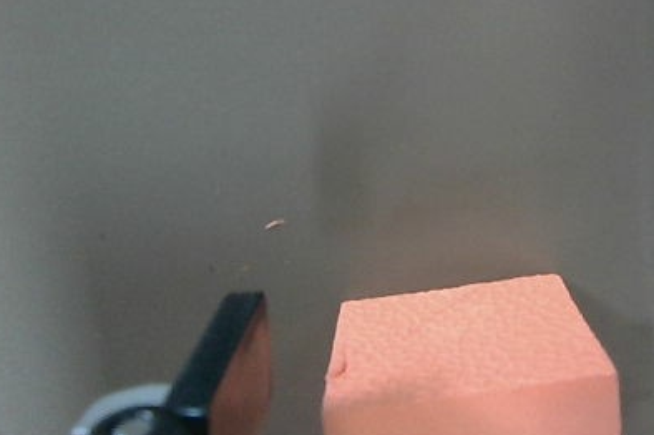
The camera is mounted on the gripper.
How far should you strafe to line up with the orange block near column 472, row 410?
Left 0.6 cm
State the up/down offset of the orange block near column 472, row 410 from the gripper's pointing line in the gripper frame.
Down 1.6 cm
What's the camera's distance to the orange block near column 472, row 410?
~15.2 cm
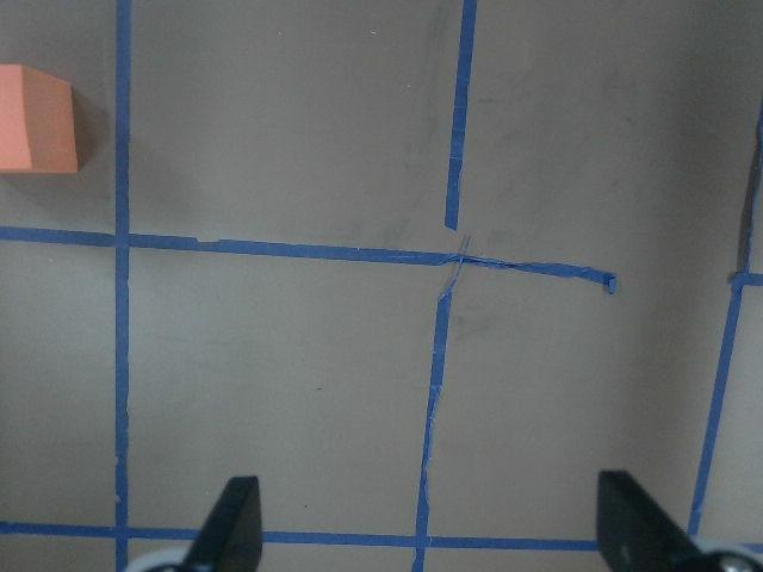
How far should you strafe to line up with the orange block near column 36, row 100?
Left 23.6 cm
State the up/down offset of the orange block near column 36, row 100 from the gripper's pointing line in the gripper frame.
Up 15.7 cm
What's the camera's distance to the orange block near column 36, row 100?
~35.2 cm
